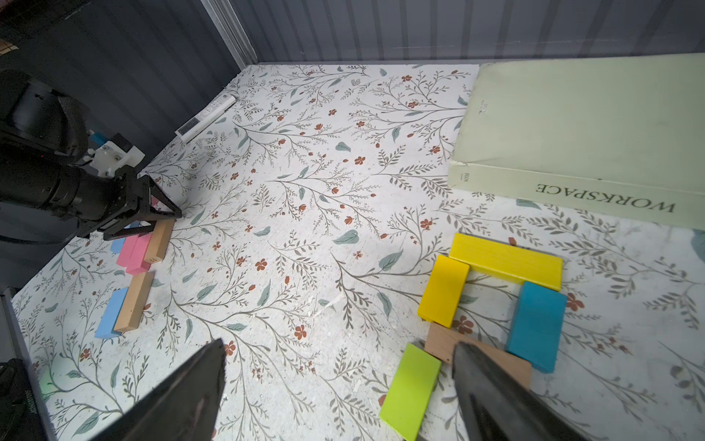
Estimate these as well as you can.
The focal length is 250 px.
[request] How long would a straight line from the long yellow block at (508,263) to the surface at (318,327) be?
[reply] 19.7 centimeters.
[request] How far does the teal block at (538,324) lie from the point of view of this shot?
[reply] 20.0 centimeters.
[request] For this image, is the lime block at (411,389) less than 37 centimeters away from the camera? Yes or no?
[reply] Yes.
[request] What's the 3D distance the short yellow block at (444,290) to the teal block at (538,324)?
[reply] 7.2 centimeters.
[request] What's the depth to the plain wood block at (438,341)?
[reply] 21.4 centimeters.
